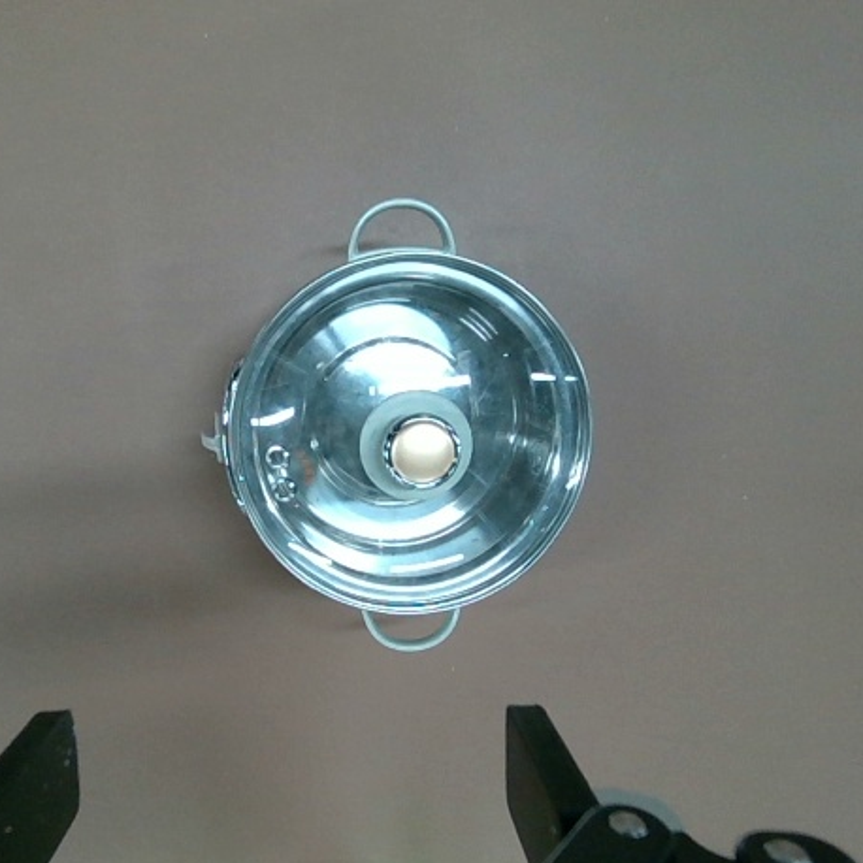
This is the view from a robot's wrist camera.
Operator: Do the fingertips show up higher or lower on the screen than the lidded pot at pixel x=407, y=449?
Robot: lower
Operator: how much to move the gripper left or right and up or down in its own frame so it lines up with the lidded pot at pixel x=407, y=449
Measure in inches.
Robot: right: 2.1, up: 1.2
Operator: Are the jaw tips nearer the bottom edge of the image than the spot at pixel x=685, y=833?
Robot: no
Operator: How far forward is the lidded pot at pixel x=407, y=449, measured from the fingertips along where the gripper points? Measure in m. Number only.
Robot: 0.273
